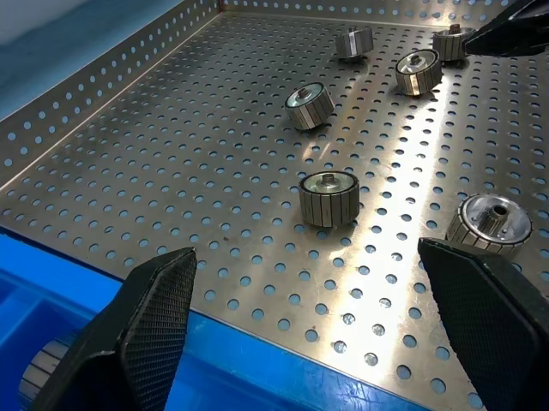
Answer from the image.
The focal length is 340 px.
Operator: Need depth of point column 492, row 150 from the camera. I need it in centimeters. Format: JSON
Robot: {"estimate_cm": 28.1}
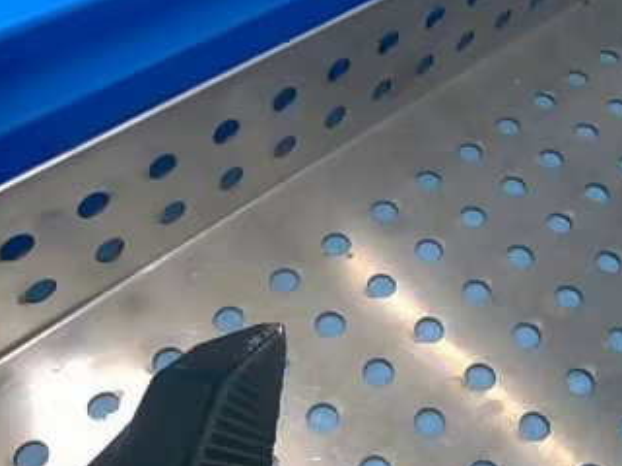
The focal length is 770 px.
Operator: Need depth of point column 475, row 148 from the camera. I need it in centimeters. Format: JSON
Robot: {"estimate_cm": 22.1}
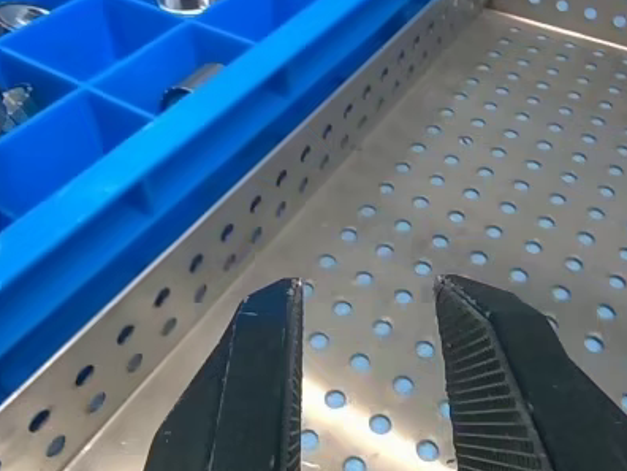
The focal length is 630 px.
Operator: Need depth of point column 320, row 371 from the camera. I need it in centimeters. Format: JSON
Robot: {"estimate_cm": 21.1}
